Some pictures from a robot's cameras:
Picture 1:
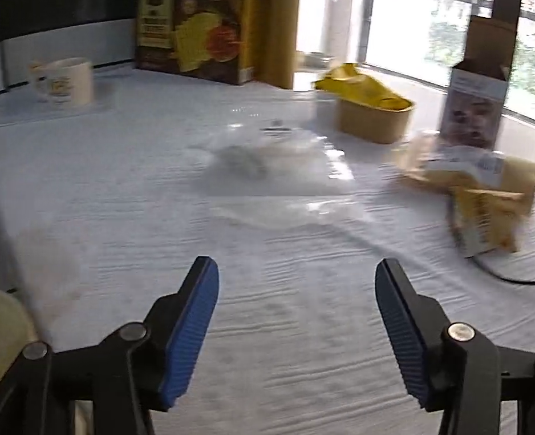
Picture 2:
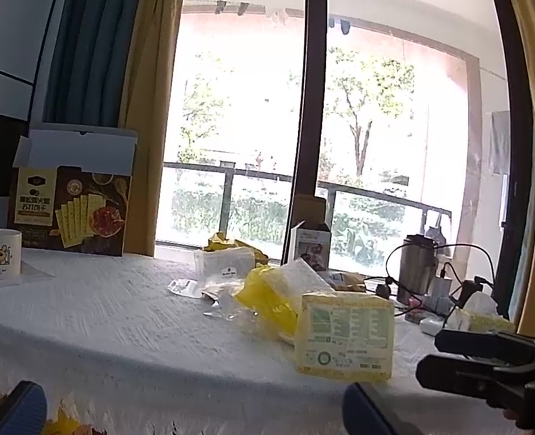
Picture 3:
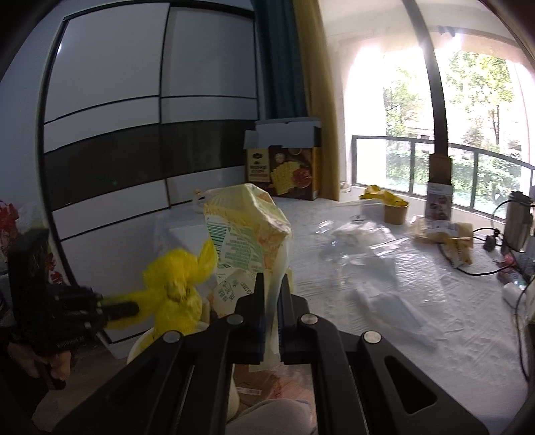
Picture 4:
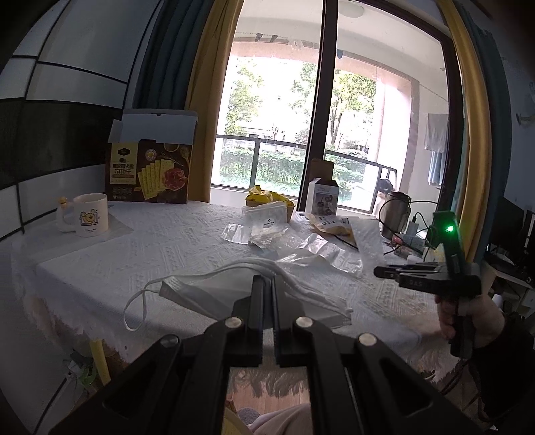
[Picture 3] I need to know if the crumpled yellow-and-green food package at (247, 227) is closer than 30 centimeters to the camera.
Yes
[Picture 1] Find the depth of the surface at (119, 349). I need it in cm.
7.4
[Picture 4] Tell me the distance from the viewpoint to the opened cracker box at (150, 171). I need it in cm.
61.7
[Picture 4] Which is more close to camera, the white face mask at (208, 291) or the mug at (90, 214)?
white face mask
